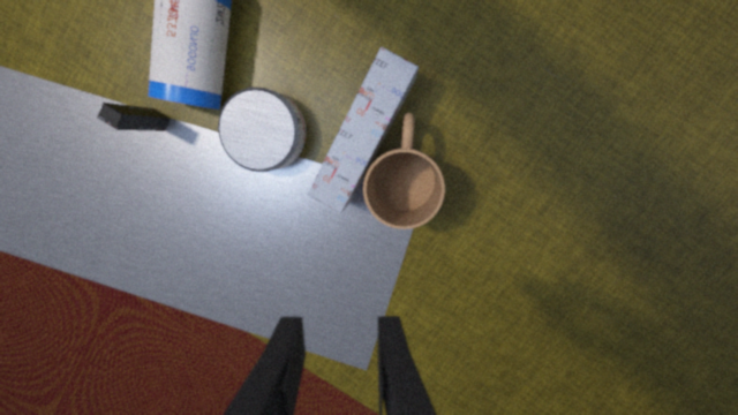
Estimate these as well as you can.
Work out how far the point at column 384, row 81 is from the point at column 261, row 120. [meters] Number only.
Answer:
0.130
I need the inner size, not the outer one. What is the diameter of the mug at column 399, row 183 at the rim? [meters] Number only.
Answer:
0.067
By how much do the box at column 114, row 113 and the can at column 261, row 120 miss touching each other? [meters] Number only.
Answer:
0.070
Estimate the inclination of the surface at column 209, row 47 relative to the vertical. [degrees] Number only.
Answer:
29
